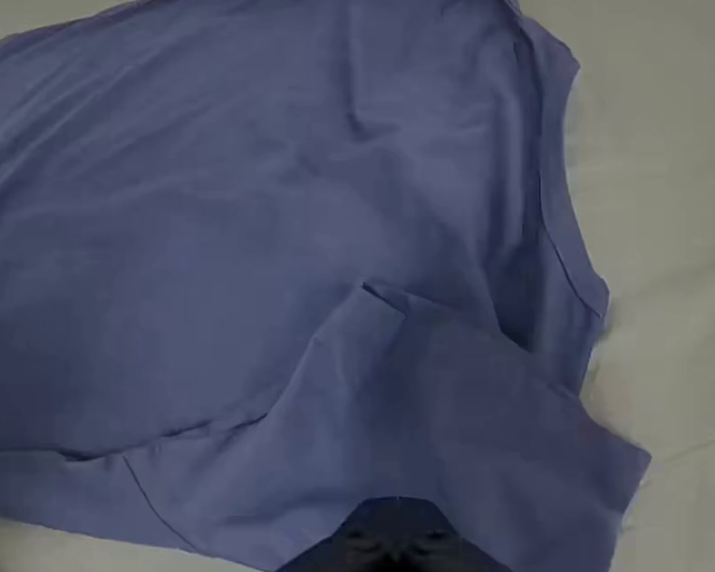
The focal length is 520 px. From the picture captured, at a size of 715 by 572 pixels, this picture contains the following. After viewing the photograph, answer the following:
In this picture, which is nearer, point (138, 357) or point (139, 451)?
point (139, 451)

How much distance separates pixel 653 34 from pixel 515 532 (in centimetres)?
38.0

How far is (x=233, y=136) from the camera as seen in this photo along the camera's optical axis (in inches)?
13.28

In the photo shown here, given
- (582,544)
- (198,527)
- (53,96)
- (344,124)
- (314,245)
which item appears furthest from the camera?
(53,96)

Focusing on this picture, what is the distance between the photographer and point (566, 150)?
290 mm

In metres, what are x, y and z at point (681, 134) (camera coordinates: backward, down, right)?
(-0.283, -0.099, 0.211)

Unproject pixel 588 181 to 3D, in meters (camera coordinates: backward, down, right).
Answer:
(-0.277, -0.061, 0.134)

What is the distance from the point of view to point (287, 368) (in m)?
0.25

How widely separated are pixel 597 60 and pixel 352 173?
8.04 inches

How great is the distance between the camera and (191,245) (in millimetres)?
296

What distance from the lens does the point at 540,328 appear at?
0.759 feet

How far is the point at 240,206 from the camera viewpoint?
305 millimetres

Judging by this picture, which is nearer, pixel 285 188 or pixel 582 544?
pixel 582 544

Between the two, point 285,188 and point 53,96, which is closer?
point 285,188

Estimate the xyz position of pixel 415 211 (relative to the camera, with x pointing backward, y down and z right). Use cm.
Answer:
(-28.2, -4.1, 3.2)

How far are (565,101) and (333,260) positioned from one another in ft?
0.57

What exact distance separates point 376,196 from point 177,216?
0.412ft

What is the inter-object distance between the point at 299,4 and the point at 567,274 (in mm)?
319

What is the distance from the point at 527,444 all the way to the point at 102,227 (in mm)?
286

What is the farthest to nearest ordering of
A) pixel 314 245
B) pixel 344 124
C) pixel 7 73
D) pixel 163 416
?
pixel 7 73
pixel 344 124
pixel 314 245
pixel 163 416

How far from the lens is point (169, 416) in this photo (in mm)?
246

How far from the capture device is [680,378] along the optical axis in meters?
0.21

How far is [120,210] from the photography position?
1.054ft
